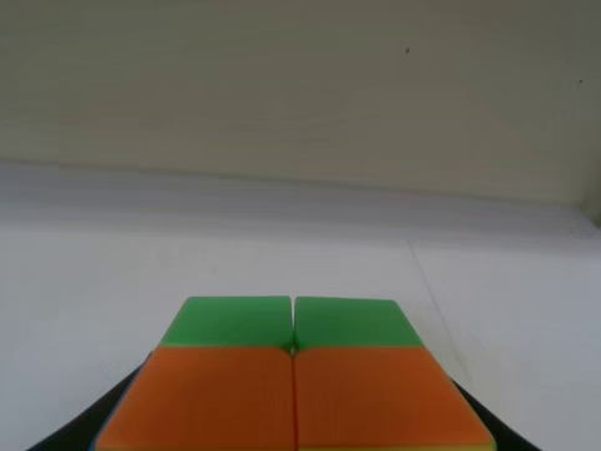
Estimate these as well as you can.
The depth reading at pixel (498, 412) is 18.0 cm.
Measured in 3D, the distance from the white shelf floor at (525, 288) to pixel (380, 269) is 9.3 cm.
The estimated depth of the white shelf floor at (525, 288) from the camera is 25.1 cm.
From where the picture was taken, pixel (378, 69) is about 23.8 cm away.
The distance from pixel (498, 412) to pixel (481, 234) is 13.8 cm.
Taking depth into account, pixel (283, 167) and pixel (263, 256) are 7.2 cm apart.
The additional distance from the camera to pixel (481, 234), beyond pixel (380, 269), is 4.9 cm.
